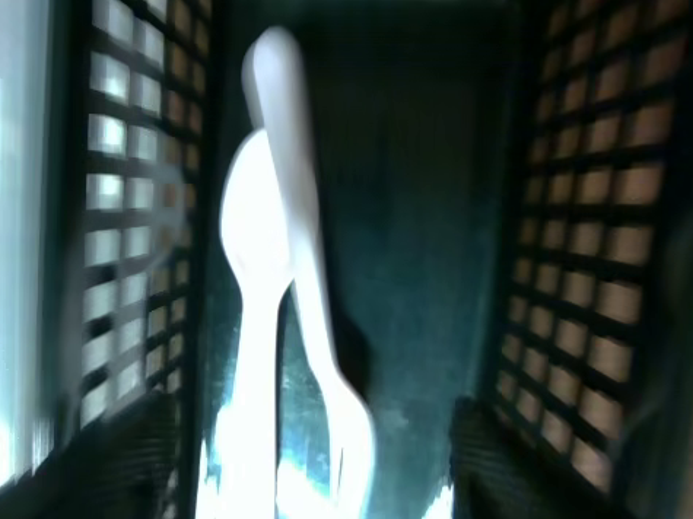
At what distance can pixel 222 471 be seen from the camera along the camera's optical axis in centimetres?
17.3

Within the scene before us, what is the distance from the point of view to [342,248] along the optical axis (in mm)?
170

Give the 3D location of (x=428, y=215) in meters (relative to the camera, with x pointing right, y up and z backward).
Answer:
(0.028, 0.016, -0.168)

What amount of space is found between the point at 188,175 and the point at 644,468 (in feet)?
0.44

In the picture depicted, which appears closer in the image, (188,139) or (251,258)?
(188,139)

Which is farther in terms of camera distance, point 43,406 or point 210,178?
point 210,178

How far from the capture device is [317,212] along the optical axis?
0.16m

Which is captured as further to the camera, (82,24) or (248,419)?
(248,419)

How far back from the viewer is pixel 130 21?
0.338 ft

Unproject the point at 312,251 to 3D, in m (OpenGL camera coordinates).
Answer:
(-0.012, 0.003, -0.159)

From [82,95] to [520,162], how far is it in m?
0.13

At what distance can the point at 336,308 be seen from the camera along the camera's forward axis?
171 mm

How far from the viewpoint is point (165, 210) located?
132 mm

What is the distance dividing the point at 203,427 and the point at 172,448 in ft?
0.28

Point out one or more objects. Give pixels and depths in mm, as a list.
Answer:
- spoon (250,216): 157 mm

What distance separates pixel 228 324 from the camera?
0.17m

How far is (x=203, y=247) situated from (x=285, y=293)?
0.109ft

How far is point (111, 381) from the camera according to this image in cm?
11.1
